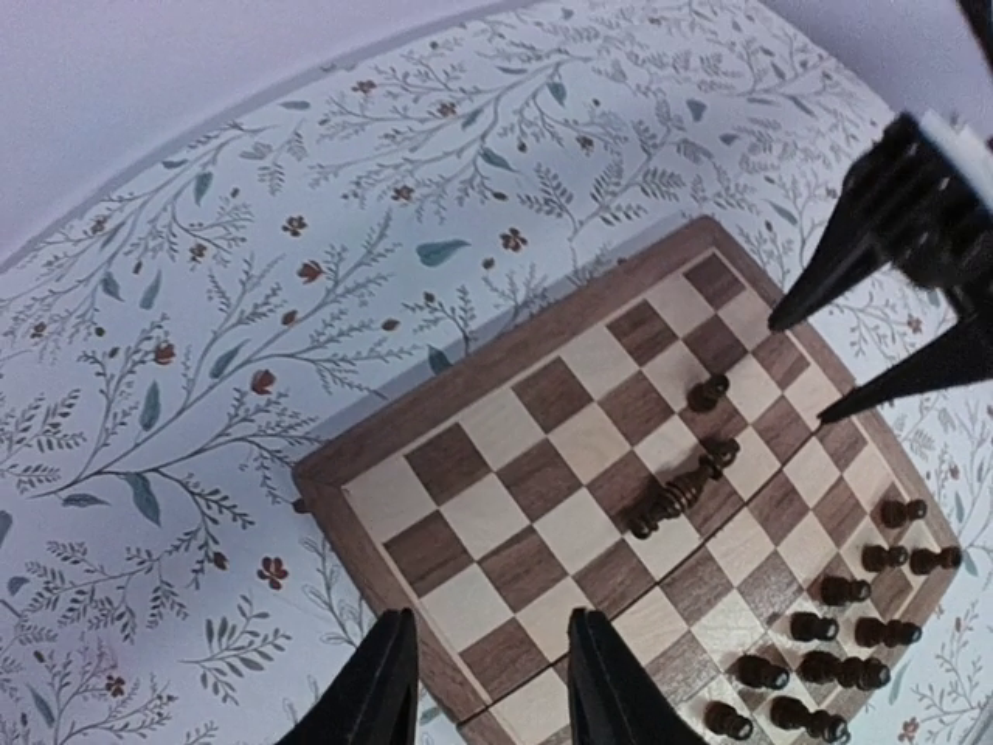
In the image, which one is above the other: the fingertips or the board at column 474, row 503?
the board at column 474, row 503
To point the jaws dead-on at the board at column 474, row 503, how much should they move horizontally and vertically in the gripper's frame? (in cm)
left 0.9 cm / down 7.1 cm
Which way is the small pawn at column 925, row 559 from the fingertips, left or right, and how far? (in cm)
right 24.5 cm
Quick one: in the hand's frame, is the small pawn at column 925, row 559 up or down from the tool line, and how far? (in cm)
down 10.5 cm
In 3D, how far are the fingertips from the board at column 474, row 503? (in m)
0.143 m
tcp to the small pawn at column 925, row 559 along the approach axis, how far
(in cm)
8.7 cm
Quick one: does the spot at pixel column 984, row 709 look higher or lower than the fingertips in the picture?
lower
